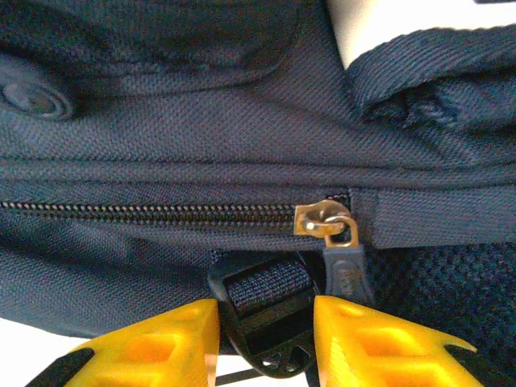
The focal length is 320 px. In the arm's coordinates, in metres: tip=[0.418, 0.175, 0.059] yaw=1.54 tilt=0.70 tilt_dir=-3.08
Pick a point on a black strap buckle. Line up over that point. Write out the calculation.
Black strap buckle: at (262, 311)
Spot straight below the gripper: (264, 314)
Error right in the picture ≈ 0.000 m
Error up in the picture ≈ 0.001 m
Picture right, in the arm's axes = (cos(yaw), sin(yaw)) = (cos(1.54), sin(1.54)) = (0.031, 1.000)
Picture up, in the arm's axes = (-sin(yaw), cos(yaw)) = (-1.000, 0.031)
Move = error right × picture right + error up × picture up = 0.000 × (0.031, 1.000) + 0.001 × (-1.000, 0.031) = (-0.001, 0.000) m
New position = tip + move = (0.418, 0.175) + (-0.001, 0.000) = (0.417, 0.175) m
Distance to move = √((-0.001)² + 0.000²) = 0.001 m
Lined up before moving (within 0.02 m)? 0.001 < 0.02, so yes
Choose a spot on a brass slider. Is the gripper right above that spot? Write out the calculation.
Brass slider: at (326, 218)
Spot straight below the gripper: (264, 314)
Error right in the picture ≈ 0.019 m
Error up in the picture ≈ 0.027 m
Picture right, in the arm's axes = (cos(yaw), sin(yaw)) = (cos(1.54), sin(1.54)) = (0.031, 1.000)
Picture up, in the arm's axes = (-sin(yaw), cos(yaw)) = (-1.000, 0.031)
Move = error right × picture right + error up × picture up = 0.019 × (0.031, 1.000) + 0.027 × (-1.000, 0.031) = (-0.026, 0.020) m
New position = tip + move = (0.418, 0.175) + (-0.026, 0.020) = (0.392, 0.195) m
Distance to move = √((-0.026)² + 0.020²) = 0.033 m
Lined up (within 0.02 m)? 0.033 ≥ 0.02, so no
